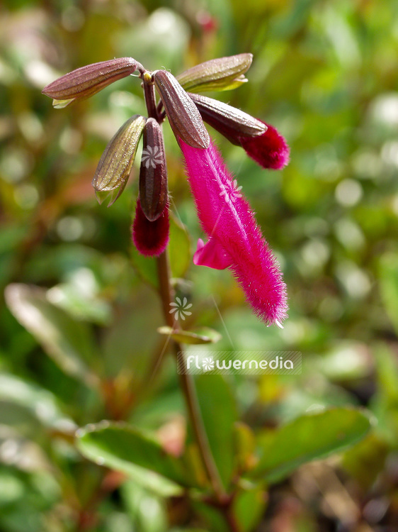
Do you know how wide the flower stem is?
Approximately 2 mm
How far from the camera would you say the elongated bud @ [153, 172] is?
Approximately 104 mm
How wide do my fingers need to spread to hold the fuzzy flower tube?
Approximately 9 mm
